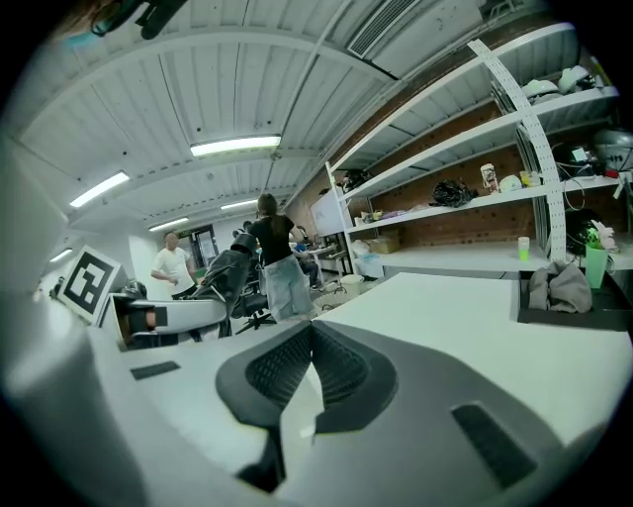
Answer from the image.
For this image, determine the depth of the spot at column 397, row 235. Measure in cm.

approx. 172.7 cm

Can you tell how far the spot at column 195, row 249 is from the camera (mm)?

approx. 4149 mm

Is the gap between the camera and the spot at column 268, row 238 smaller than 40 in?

no

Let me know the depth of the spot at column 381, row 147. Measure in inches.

approx. 55.6 in

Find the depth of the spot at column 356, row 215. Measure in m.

approx. 2.528 m

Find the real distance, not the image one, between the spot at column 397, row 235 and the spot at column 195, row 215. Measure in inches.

approx. 201.2 in

